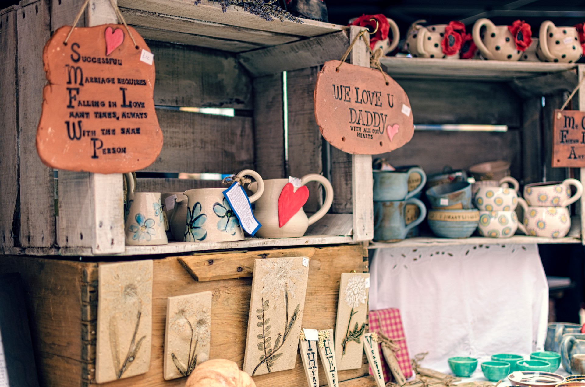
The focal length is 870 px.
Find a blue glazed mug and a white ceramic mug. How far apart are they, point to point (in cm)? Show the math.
Blue glazed mug: pixel (395, 219), depth ≈ 155.7 cm
White ceramic mug: pixel (215, 213), depth ≈ 130.2 cm
Difference across the image ≈ 29.9 cm
Depth difference = 155.7 - 130.2 = 25.5 cm
Straight-line distance = sqrt(difference across the image^2 + depth difference^2) = sqrt(29.9^2 + 25.5^2) = 39.3 cm
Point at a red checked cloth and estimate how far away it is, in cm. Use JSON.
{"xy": [394, 332], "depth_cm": 160.8}
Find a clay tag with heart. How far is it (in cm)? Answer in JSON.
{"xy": [98, 102], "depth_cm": 118.5}
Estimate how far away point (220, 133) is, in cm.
156.7
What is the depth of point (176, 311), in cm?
123.1
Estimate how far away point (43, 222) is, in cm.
125.1
